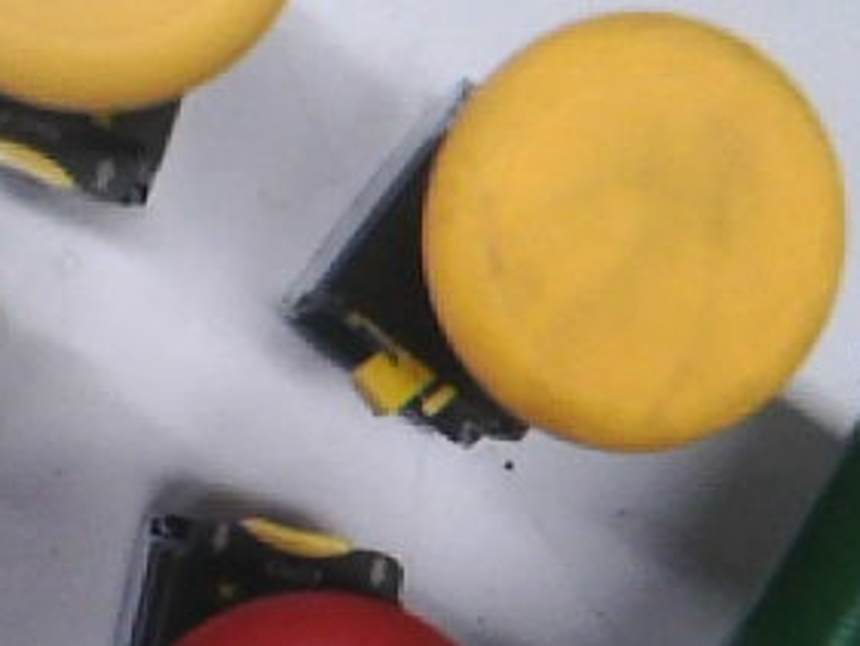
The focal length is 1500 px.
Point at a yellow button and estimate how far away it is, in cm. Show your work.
Pixel: (631, 203)
Opposite edges: (633, 13), (633, 448)
Size in the image = 448 - 13 = 435 px
Real size ≈ 3.8 cm
Distance from the camera = focal length * real size / size in the image = 1500 * 3.8 / 435 = 13.1 cm
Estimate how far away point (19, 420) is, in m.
0.197
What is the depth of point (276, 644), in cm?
12.9
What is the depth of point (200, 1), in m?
0.124
